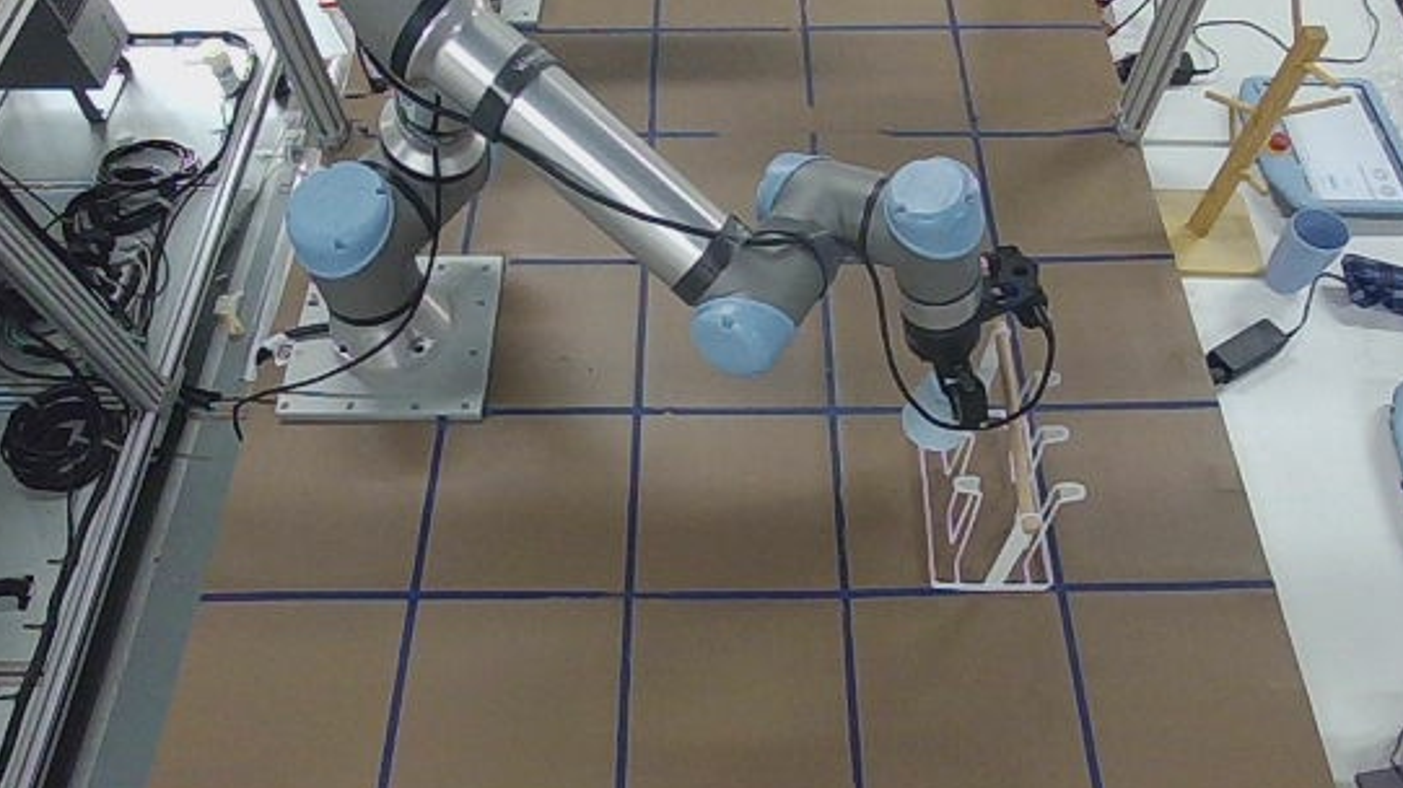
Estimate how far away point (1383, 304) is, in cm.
133.0
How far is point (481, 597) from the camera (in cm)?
106.1
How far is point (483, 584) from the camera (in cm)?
106.7
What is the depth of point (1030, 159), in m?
1.39
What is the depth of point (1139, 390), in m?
1.19
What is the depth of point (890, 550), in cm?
108.6
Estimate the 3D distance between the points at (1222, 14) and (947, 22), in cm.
52.5
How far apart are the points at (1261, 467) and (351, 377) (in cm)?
115.2
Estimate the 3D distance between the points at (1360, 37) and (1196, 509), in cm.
108.2
